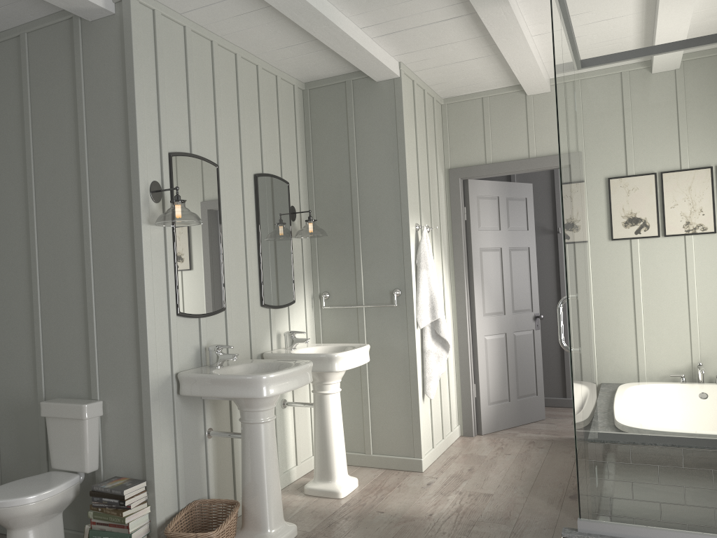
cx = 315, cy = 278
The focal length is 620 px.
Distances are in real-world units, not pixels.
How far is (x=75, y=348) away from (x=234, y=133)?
1.54 m

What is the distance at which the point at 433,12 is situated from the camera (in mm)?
3438

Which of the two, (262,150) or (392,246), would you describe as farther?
(392,246)

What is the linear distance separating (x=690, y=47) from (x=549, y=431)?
3838mm

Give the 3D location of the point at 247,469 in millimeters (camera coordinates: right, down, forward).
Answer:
(-344, 967, 3135)

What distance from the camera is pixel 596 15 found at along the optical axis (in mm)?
1976

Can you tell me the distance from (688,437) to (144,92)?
105 inches

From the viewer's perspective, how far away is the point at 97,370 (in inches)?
123

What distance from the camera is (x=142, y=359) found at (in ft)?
9.76

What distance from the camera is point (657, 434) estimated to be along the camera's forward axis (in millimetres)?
1918

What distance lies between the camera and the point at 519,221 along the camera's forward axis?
5.41 meters

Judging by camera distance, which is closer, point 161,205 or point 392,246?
point 161,205

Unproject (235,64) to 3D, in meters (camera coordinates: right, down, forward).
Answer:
(-0.48, -1.31, 3.77)

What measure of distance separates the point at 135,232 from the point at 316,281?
5.87ft

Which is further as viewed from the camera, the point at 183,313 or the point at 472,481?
the point at 472,481

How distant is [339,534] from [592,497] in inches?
61.9

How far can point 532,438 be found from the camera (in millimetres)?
4904

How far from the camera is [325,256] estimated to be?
4.50m

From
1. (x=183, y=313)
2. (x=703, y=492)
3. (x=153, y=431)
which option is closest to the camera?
(x=703, y=492)

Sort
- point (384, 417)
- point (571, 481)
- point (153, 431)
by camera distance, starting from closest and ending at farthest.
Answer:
1. point (153, 431)
2. point (571, 481)
3. point (384, 417)

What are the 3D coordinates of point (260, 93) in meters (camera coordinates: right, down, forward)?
(-0.35, -1.19, 3.99)

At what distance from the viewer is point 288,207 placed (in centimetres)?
423

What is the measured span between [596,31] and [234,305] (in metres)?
2.35
